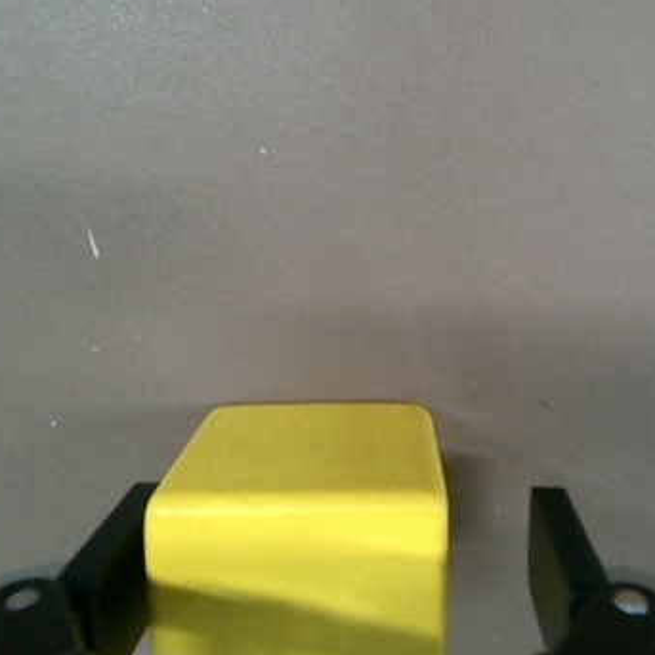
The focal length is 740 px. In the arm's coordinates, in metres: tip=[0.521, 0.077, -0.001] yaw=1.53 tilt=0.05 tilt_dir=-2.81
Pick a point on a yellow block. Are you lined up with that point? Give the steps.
Yellow block: pixel (304, 541)
Where the gripper would land: (357, 516)
Gap right in the picture ≈ -0.006 m
Gap up in the picture ≈ 0.016 m, ignoring height (the point only appears below the landing spot because of the viewpoint)
Picture right, in the arm's axes = (cos(yaw), sin(yaw)) = (cos(1.53), sin(1.53)) = (0.041, 0.999)
Picture up, in the arm's axes = (-sin(yaw), cos(yaw)) = (-0.999, 0.041)
Move = gap right × picture right + gap up × picture up = -0.006 × (0.041, 0.999) + 0.016 × (-0.999, 0.041) = (-0.016, -0.005) m
New position = tip + move = (0.521, 0.077) + (-0.016, -0.005) = (0.505, 0.072) m
Length of the move = √((-0.016)² + (-0.005)²) = 0.017 m
Lined up (within 0.02 m)? 0.017 < 0.02, so yes
